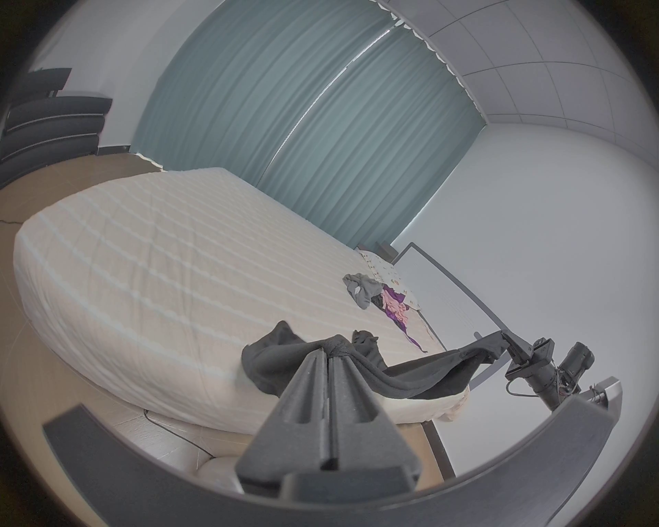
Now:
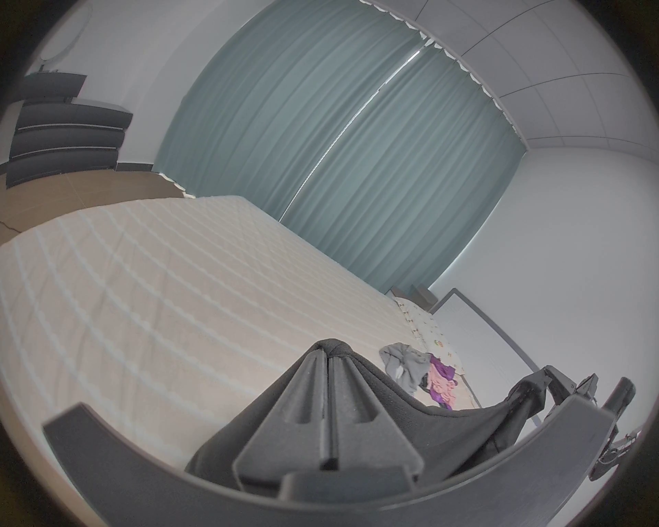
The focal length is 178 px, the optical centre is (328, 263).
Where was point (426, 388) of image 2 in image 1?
[382, 308]
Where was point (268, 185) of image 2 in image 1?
[245, 155]
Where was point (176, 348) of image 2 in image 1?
[211, 254]
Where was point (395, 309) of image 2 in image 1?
[359, 259]
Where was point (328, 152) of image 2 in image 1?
[299, 124]
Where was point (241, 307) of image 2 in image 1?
[244, 238]
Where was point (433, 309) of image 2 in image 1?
[394, 261]
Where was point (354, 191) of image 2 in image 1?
[322, 158]
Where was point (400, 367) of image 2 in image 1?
[357, 287]
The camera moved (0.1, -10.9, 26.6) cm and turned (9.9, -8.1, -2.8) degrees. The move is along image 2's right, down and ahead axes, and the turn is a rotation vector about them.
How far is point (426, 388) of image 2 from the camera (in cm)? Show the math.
In image 1: (382, 308)
Lens distortion: too large to triangulate
Estimated depth ≈ 62.4 cm
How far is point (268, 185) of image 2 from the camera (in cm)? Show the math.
In image 1: (245, 155)
Lens distortion: too large to triangulate
Estimated depth ≈ 145.2 cm
